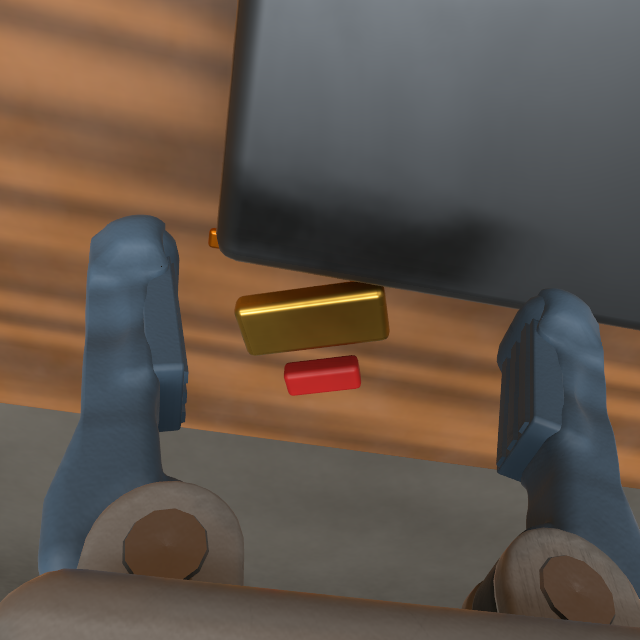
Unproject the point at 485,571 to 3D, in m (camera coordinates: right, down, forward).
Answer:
(0.670, 1.019, 2.242)

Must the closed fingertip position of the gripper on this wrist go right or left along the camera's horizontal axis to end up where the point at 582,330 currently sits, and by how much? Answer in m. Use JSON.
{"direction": "right", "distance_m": 0.046}

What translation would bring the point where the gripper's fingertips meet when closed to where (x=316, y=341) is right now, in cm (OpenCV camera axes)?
(-0.7, 1.3, 6.4)

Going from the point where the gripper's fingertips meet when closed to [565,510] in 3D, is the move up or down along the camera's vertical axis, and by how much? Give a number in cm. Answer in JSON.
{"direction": "down", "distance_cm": 3.4}

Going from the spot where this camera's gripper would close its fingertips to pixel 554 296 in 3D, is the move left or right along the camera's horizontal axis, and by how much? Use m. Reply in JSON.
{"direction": "right", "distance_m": 0.042}

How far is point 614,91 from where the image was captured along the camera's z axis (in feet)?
0.433

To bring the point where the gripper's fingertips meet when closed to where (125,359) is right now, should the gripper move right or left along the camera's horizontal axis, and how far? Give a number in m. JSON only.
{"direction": "left", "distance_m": 0.036}

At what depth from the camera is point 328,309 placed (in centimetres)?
17.8

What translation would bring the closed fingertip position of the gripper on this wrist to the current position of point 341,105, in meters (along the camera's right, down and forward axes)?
(-0.001, -0.046, 0.013)

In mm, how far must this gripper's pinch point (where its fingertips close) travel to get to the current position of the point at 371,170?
42

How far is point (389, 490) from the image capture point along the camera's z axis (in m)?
1.888

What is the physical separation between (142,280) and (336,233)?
7.3cm

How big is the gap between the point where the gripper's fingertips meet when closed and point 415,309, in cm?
19.2

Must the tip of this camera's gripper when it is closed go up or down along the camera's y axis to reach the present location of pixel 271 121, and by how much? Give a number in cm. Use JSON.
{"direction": "up", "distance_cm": 4.3}

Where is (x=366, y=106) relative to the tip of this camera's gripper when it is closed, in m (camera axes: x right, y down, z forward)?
(0.005, -0.046, 0.013)

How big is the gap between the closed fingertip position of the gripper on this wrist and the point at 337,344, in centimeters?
6.7

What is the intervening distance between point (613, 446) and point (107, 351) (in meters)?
0.083

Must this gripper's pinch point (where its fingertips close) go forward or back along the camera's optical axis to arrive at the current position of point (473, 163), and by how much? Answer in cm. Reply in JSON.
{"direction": "forward", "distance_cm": 2.2}

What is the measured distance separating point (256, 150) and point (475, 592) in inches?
4.39

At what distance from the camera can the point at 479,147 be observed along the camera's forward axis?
0.142 meters
